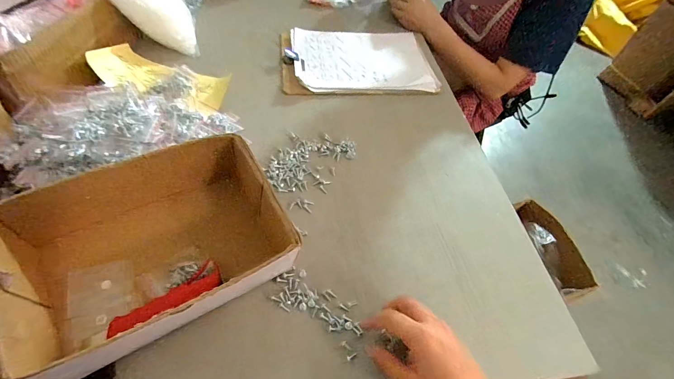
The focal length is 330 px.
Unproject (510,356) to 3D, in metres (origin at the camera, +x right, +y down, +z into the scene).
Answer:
(0.205, 0.196, 0.388)

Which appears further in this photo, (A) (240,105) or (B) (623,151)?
(B) (623,151)

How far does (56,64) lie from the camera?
1.640 ft

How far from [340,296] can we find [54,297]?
0.30 m

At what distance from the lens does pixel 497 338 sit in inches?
15.64

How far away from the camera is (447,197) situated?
51.3cm

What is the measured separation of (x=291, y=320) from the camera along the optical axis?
0.38 metres

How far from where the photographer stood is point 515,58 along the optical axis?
0.92m

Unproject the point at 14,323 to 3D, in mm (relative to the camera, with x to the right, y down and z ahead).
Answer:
(-268, 112, 274)

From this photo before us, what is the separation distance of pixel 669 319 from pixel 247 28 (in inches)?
79.94

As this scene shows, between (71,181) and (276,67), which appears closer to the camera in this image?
(71,181)

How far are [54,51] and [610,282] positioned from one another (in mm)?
2142

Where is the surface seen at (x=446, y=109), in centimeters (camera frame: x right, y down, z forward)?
(21.2, -15.4, 63.7)

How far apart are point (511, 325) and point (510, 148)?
1.81 m

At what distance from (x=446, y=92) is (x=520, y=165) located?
5.097 feet

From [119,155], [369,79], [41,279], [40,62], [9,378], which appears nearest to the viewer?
[9,378]

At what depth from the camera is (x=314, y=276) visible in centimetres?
41.2

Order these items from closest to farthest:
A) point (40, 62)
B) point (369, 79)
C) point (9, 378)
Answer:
point (9, 378)
point (40, 62)
point (369, 79)

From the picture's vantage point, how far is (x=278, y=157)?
528mm

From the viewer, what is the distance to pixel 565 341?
0.40 meters

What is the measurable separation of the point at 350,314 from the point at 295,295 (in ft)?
0.23

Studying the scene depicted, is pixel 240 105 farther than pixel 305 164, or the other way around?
pixel 240 105

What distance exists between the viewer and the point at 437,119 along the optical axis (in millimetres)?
616
